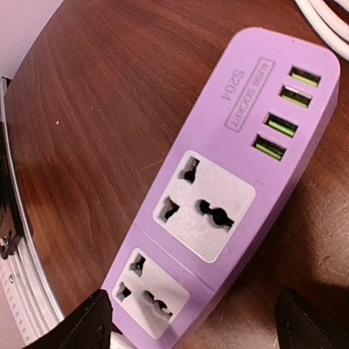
| gripper tip distance to the purple socket strip at (x=230, y=175) | 2 inches |
